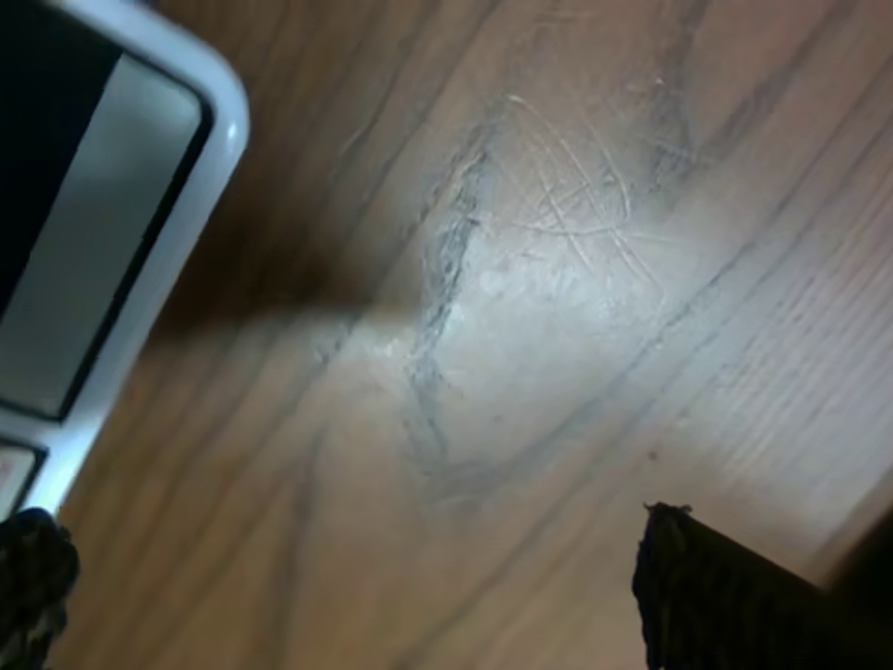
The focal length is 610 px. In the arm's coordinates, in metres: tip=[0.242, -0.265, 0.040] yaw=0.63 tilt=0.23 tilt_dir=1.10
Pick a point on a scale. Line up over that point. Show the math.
Scale: at (4, 136)
Going straight down, the gripper lands at: (313, 407)
Gap right in the image ≈ -0.049 m
Gap up in the image ≈ 0.062 m
Image right, in the arm's axes = (cos(yaw), sin(yaw)) = (cos(0.63), sin(0.63)) = (0.808, 0.589)
Image up, in the arm's axes = (-sin(yaw), cos(yaw)) = (-0.589, 0.808)
Move = gap right * image right + gap up * image up = -0.049 * (0.808, 0.589) + 0.062 * (-0.589, 0.808) = (-0.076, 0.021) m
Target = tip + move = (0.242, -0.265) + (-0.076, 0.021) = (0.166, -0.244) m
Length of the move = sqrt((-0.076)^2 + 0.021^2) = 0.079 m
Already lined up (within 0.02 m)? 0.079 >= 0.02, so no
